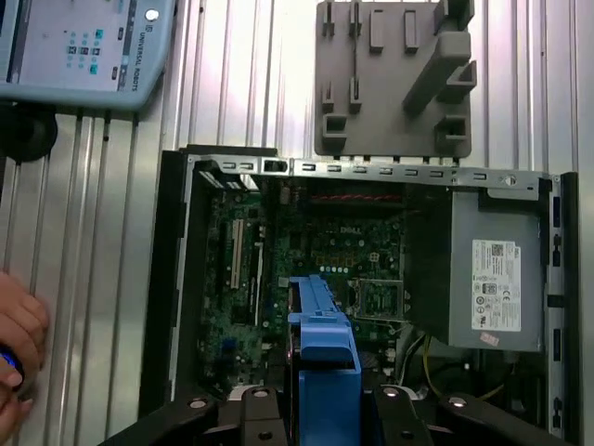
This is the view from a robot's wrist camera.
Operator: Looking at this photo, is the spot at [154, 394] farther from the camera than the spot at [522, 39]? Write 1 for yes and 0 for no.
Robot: 0
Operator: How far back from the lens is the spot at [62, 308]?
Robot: 19.1 in
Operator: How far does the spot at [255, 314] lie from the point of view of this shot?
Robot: 18.1 in
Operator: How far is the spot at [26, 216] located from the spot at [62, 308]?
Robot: 5.3 in
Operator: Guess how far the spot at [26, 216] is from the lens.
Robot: 19.6 in
